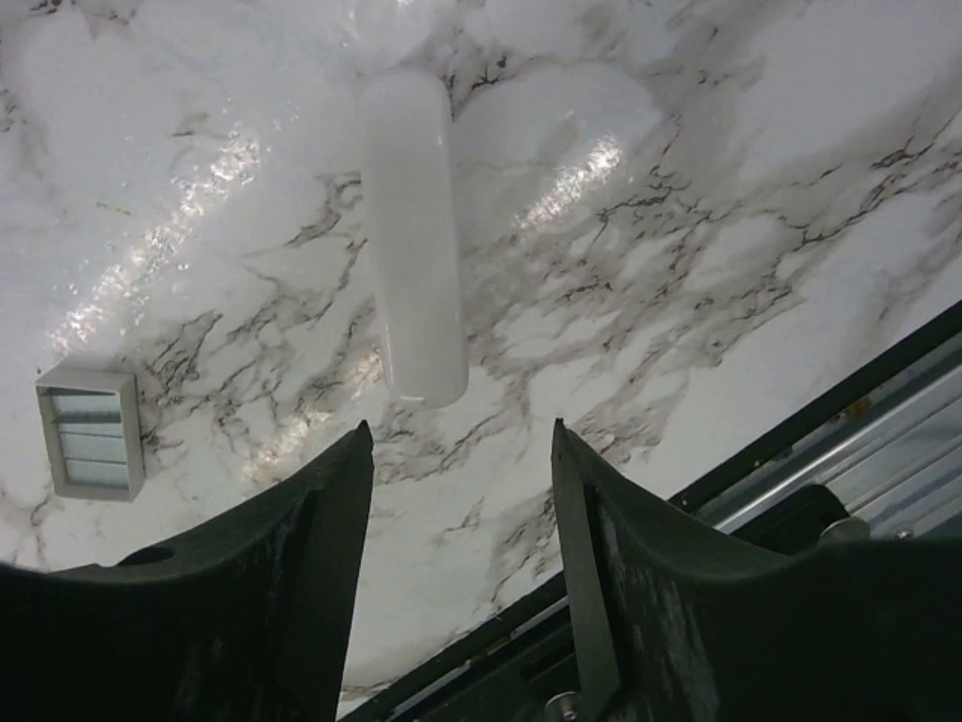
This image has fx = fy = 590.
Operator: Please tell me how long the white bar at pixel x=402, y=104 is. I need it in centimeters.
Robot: About 10.2cm.
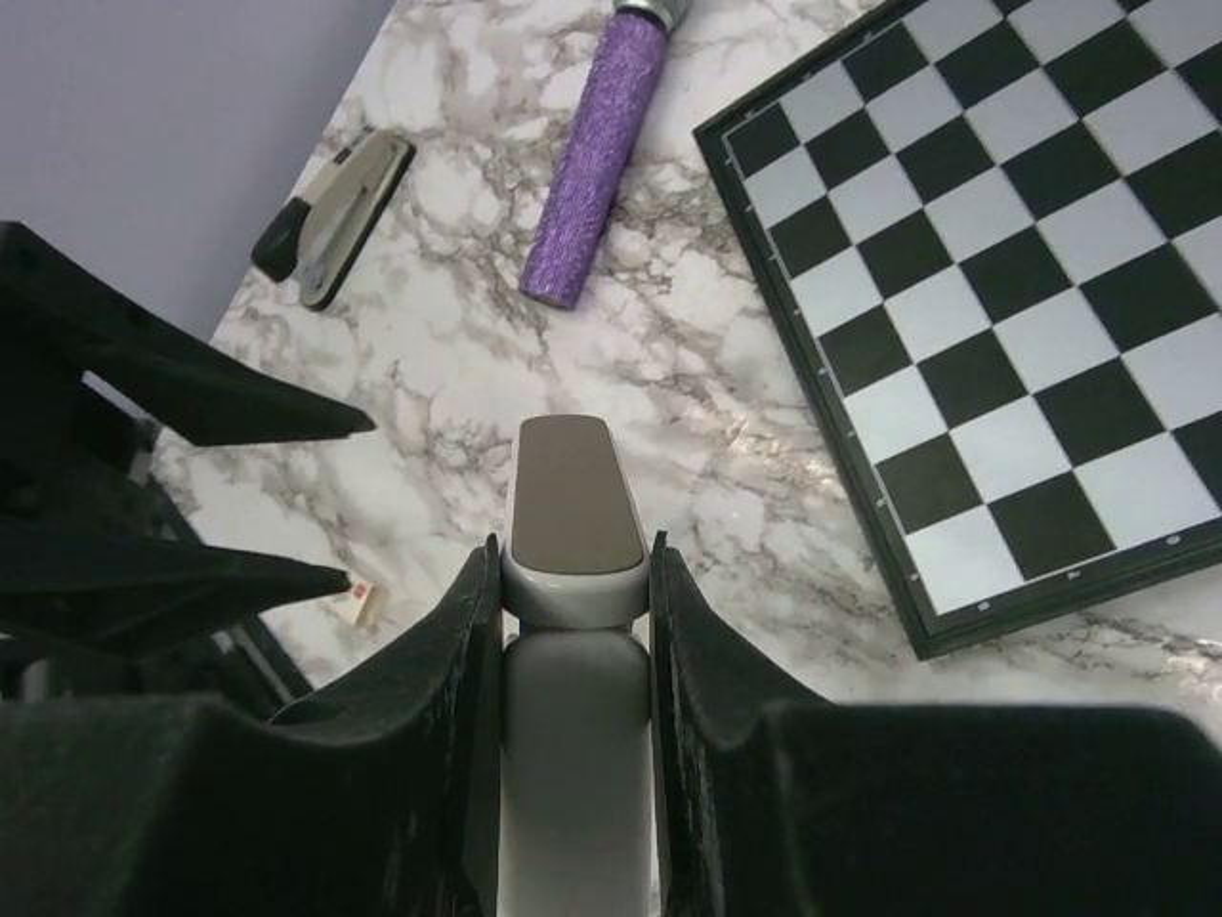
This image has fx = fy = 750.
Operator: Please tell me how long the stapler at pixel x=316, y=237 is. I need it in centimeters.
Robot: About 13.2cm.
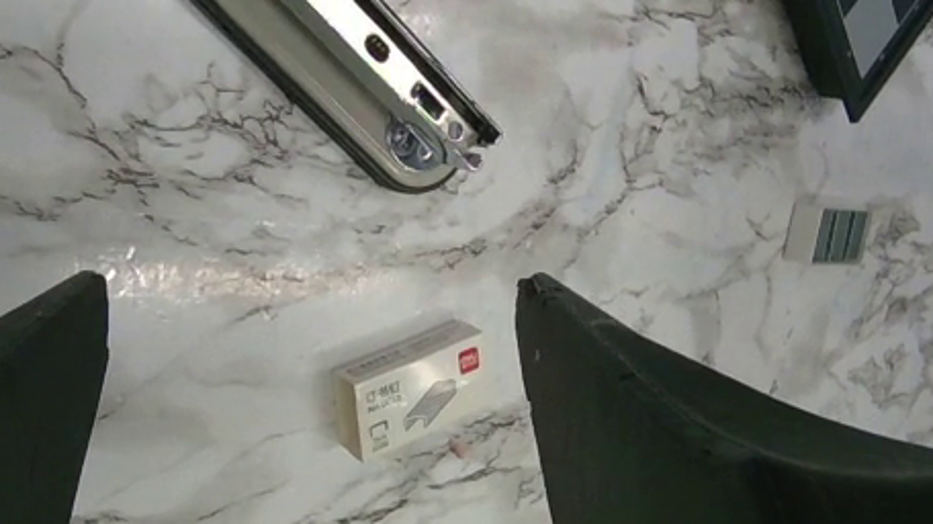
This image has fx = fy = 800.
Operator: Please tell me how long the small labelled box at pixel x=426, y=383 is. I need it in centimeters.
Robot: About 5.6cm.
